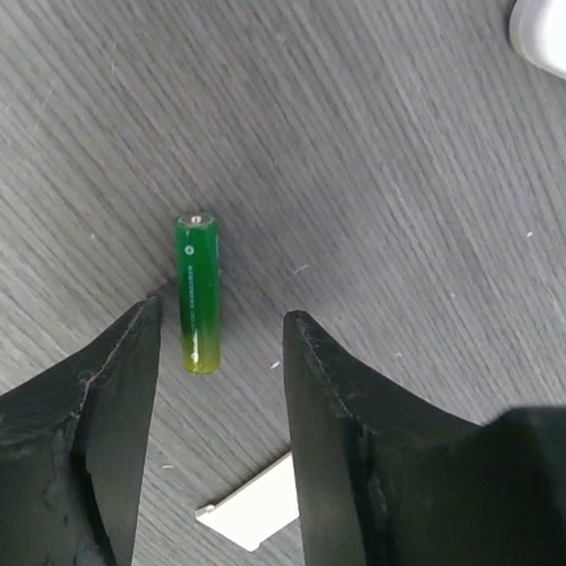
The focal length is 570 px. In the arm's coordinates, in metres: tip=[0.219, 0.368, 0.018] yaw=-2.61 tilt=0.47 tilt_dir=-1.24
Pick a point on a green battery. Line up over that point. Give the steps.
Green battery: pixel (198, 225)
Where the gripper would land: (219, 317)
Offset right in the picture ≈ -0.005 m
Offset up in the picture ≈ 0.027 m
Picture right, in the arm's axes = (cos(yaw), sin(yaw)) = (cos(-2.61), sin(-2.61)) = (-0.862, -0.507)
Picture up, in the arm's axes = (-sin(yaw), cos(yaw)) = (0.507, -0.862)
Move = offset right × picture right + offset up × picture up = -0.005 × (-0.862, -0.507) + 0.027 × (0.507, -0.862) = (0.018, -0.021) m
Target = tip + move = (0.219, 0.368) + (0.018, -0.021) = (0.237, 0.347) m
Distance to move = √(0.018² + (-0.021)²) = 0.028 m
Lined up before moving (within 0.02 m)? 0.028 ≥ 0.02, so no
